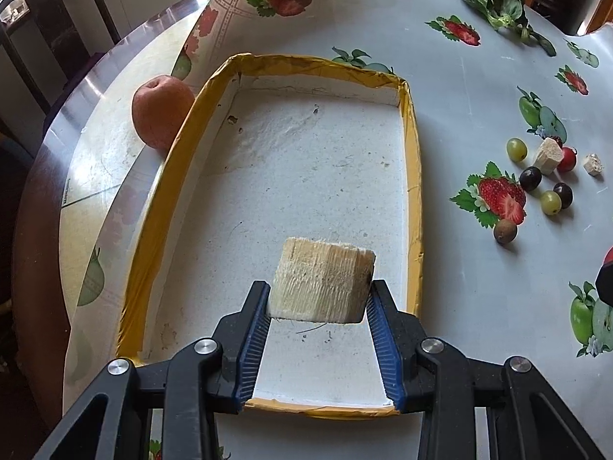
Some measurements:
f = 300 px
1. If you measured straight from the shallow white tray at [285, 146] to the brown round fruit at [162, 102] with a ruler, what would you get?
125 millimetres
2. what is distance of the shallow white tray to the camera
279 millimetres
3. With the gripper opened to 24 millimetres, will the pale cut sugarcane chunk at [323, 282] fit between the fingers?
No
